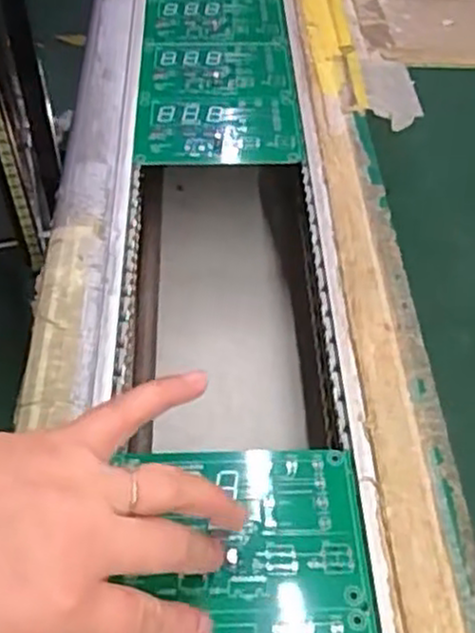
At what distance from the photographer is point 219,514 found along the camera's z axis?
0.320 m

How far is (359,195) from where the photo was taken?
1.599 ft

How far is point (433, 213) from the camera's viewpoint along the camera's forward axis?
48.2 centimetres

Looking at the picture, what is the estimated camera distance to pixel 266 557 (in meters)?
0.352

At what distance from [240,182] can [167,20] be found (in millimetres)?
167

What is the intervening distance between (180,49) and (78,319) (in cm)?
30.7

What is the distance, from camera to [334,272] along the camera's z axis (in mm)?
454

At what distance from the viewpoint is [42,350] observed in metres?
0.406

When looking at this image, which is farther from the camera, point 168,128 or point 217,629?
point 168,128

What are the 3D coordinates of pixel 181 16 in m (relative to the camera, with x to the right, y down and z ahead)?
(-0.052, -0.280, 0.655)

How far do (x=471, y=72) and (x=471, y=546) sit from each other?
404mm

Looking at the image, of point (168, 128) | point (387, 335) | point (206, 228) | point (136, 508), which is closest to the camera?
point (136, 508)

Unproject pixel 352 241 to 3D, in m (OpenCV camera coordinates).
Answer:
(0.073, -0.049, 0.465)

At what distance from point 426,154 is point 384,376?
199 millimetres

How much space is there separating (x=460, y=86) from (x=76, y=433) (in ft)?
1.459

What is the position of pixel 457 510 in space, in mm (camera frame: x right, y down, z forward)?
(103, 89, 358)

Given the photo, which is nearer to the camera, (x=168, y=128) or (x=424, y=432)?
(x=424, y=432)

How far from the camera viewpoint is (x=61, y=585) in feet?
0.883

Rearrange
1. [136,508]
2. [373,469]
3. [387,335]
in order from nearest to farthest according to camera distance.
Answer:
1. [136,508]
2. [373,469]
3. [387,335]

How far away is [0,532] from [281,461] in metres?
0.156

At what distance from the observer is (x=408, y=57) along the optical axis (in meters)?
0.603

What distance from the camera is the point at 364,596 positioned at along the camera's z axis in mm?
343
